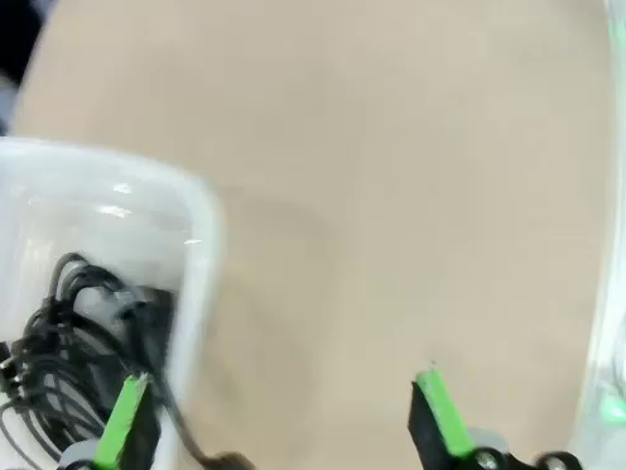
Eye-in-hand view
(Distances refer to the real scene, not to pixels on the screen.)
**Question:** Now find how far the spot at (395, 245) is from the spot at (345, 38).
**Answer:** About 0.191 m.

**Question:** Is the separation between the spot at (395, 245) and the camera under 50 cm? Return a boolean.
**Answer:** True

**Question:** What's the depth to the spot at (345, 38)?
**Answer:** The spot at (345, 38) sits about 0.390 m away.

